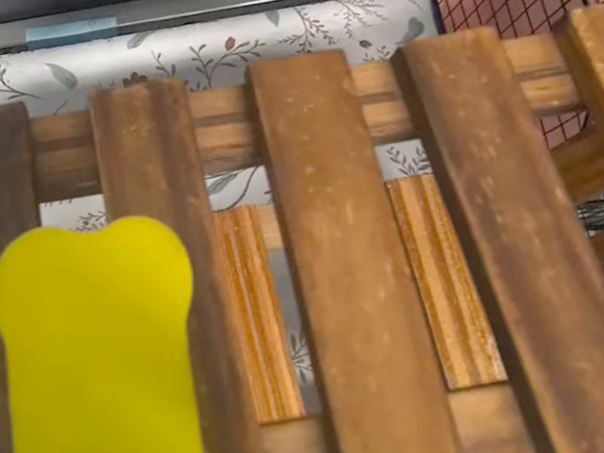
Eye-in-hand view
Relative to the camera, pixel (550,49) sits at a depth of 17.7 cm.
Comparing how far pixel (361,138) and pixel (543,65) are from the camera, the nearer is pixel (361,138).
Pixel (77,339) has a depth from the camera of 9.8 cm.
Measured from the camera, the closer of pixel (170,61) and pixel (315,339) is pixel (315,339).
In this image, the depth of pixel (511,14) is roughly 42.6 cm.
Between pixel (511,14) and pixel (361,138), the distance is 31.6 cm.
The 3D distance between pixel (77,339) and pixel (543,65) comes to 13.6 cm.
